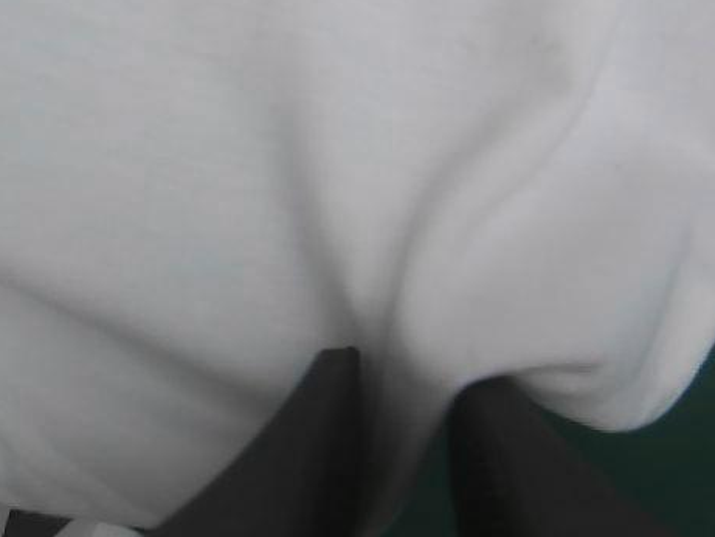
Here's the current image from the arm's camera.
Input: How far is the spot at pixel column 708, row 106 from me, looking through this camera? Give it in centimetres.
Output: About 14.1 centimetres
Input: Is the spot at pixel column 241, row 534 in front of the spot at pixel column 376, row 371, as seen from the camera?
Output: Yes
Input: Say which is more distant from the camera: the spot at pixel column 504, row 396 or the spot at pixel column 565, row 508.
Output: The spot at pixel column 504, row 396
Input: what depth is the spot at pixel column 709, row 525 at
Give it in centimetres.
Output: About 17.3 centimetres
Input: I want to know how far the spot at pixel column 376, row 371 is from the spot at pixel column 709, row 525. Give it in centimetres.
Output: About 9.7 centimetres
Input: Range to the spot at pixel column 394, row 412? Give it in centimetres.
Output: About 12.4 centimetres
Input: how far is it the spot at pixel column 394, row 412 to the spot at pixel column 565, row 508
Give it in centimetres.
Output: About 4.9 centimetres
